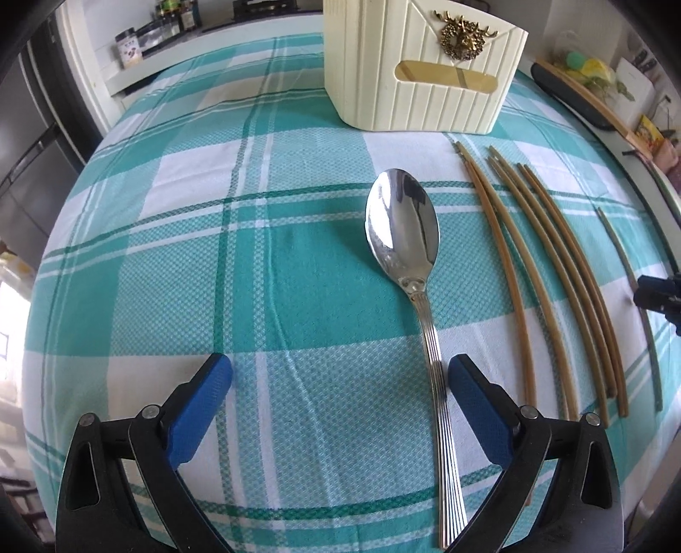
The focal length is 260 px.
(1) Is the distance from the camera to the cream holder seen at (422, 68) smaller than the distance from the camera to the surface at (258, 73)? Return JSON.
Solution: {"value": true}
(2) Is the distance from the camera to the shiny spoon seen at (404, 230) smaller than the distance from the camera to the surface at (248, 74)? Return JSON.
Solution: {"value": true}
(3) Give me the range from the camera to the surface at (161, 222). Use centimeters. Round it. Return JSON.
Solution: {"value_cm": 15}
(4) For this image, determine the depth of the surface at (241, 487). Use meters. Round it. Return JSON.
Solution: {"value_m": 0.09}
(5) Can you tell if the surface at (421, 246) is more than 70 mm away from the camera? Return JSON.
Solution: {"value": true}
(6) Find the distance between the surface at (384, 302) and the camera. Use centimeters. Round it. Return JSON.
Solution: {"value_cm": 13}
